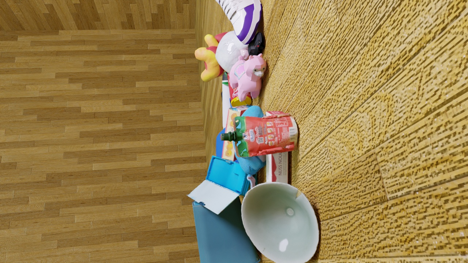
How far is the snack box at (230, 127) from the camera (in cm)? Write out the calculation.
Endpoints: (239, 106), (225, 159)
True size ≈ 15.6 cm
Size in the image = √((239 − 225)² + (159 − 106)²) = 55 px
Focal length ≈ 340 px
Depth = focal length × true size / size in the image = 340 × 15.6 / 55 = 96.4 cm
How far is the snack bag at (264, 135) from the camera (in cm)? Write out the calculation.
Endpoints: (220, 138), (297, 133)
True size ≈ 15.6 cm
Size in the image = √((297 − 220)² + (138 − 133)²) = 77 px
Depth = focal length × true size / size in the image = 340 × 15.6 / 77 = 68.9 cm
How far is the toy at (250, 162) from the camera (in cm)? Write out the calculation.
Endpoints: (248, 107), (252, 187)
True size ≈ 19.7 cm
Size in the image = √((252 − 248)² + (187 − 107)²) = 80 px
Depth = focal length × true size / size in the image = 340 × 19.7 / 80 = 83.7 cm
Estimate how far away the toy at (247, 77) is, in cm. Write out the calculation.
Endpoints: (241, 55), (241, 101)
True size ≈ 12.7 cm
Size in the image = 101 − 55 = 46 px
Depth = focal length × true size / size in the image = 340 × 12.7 / 46 = 93.9 cm
